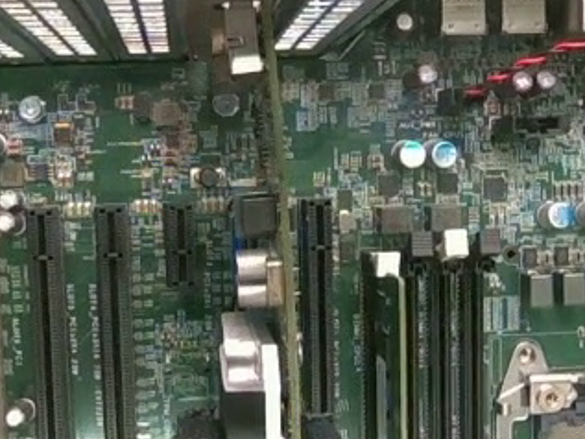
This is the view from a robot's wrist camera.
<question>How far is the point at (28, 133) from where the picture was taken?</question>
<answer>Approximately 21.3 cm</answer>
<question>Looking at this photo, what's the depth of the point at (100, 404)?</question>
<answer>Approximately 22.1 cm</answer>
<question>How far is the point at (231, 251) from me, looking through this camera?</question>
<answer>Approximately 22.3 cm</answer>
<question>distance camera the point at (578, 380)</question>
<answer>Approximately 24.0 cm</answer>
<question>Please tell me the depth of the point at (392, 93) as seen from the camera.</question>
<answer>Approximately 22.7 cm</answer>
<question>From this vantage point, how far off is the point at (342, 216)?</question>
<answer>Approximately 22.7 cm</answer>
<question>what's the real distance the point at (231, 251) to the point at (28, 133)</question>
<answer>Approximately 7.1 cm</answer>
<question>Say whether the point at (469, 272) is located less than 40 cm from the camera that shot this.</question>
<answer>Yep</answer>
